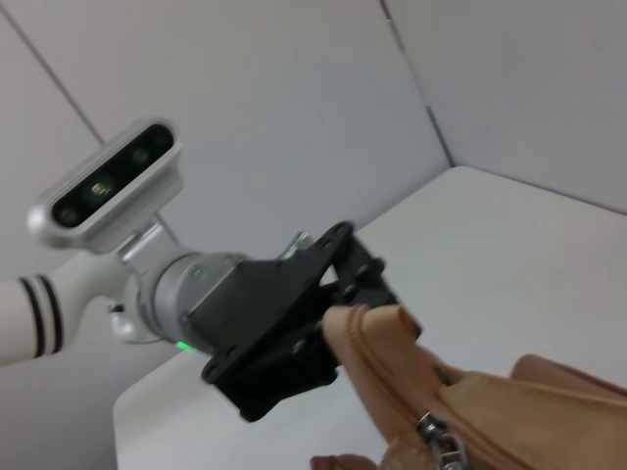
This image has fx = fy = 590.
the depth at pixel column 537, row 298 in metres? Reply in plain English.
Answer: Roughly 0.591 m.
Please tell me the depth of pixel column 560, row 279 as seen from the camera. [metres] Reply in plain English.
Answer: It's roughly 0.597 m from the lens.
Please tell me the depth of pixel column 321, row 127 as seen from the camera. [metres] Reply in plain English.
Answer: That's 0.834 m.
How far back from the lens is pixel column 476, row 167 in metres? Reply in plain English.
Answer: Somewhere near 0.850 m.
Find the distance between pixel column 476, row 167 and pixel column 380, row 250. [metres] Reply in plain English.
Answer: ~0.190 m
